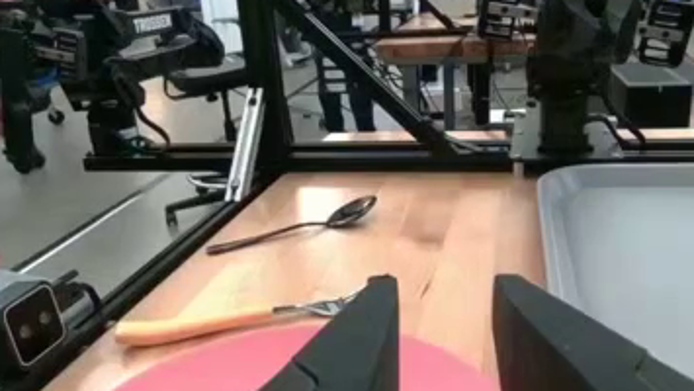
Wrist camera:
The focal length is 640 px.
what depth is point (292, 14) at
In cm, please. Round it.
76 cm.
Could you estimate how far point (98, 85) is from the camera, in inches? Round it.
33 in.
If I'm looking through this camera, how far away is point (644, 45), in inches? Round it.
22 in.
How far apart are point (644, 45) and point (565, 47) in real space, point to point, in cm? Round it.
9 cm.
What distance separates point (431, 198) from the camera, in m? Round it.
0.67 m.
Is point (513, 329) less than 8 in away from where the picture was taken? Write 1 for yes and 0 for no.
1
